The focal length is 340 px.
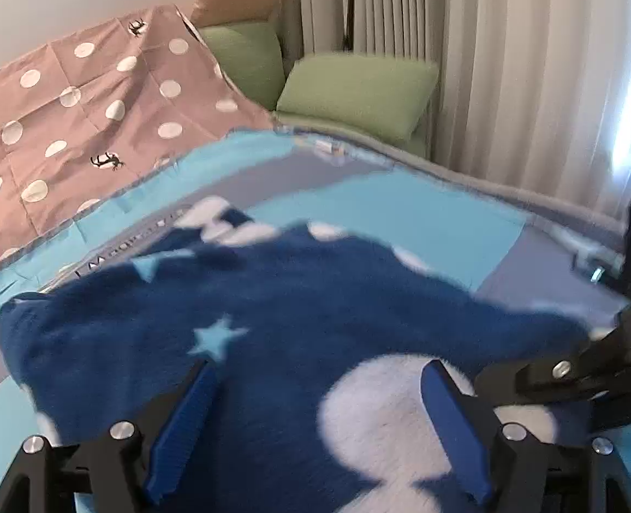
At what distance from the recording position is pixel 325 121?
3.405 ft

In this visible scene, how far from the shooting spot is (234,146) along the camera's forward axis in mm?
673

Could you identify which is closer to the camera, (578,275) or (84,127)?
(578,275)

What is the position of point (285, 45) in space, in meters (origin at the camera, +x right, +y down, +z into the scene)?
(-0.134, -0.957, 1.300)

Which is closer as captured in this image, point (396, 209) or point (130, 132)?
point (396, 209)

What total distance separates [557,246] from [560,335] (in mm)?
347

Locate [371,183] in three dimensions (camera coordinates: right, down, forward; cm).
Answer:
(8.4, -11.1, 49.5)

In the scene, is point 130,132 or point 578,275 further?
point 130,132

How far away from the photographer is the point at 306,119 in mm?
1083

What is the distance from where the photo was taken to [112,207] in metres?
0.575

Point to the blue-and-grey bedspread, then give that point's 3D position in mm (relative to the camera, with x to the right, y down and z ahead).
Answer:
(432, 214), at (154, -57, 424)

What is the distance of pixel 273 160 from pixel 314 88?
0.645 meters

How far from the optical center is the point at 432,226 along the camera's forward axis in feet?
1.274

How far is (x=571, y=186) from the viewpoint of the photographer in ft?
2.943

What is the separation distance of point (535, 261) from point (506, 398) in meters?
0.306

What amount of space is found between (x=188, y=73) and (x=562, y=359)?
115.3 centimetres

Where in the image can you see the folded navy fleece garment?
(284,345)

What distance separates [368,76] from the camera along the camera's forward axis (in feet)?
3.097

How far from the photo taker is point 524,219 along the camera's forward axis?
46.8 cm
